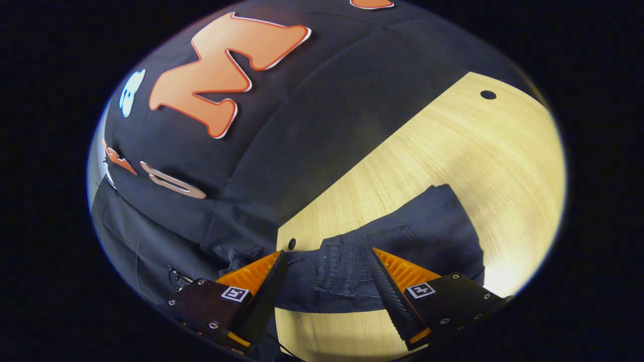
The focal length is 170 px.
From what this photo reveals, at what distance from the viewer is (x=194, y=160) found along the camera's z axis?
34.6 centimetres

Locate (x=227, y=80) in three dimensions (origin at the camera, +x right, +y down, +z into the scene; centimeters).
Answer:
(-20.2, -25.1, 22.2)

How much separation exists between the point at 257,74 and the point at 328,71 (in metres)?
0.150

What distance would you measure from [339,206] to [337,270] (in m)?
0.230

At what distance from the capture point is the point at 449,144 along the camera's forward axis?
0.270 meters

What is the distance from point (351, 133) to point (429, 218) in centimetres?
30.3

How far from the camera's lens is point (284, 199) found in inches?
21.33

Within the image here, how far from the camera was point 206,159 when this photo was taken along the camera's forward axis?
1.169 ft

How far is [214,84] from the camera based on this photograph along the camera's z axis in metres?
0.218

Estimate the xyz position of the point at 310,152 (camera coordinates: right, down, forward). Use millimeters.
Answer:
(-35, -99, 424)

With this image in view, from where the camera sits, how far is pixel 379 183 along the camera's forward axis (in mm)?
401

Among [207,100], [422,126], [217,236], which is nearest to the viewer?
[207,100]

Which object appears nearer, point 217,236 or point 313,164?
point 313,164

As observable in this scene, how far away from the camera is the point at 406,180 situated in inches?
13.27

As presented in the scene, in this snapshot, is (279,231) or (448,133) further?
(279,231)

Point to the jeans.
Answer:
(402, 241)

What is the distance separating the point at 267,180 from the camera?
1.515ft

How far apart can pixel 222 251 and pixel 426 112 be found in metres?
1.131
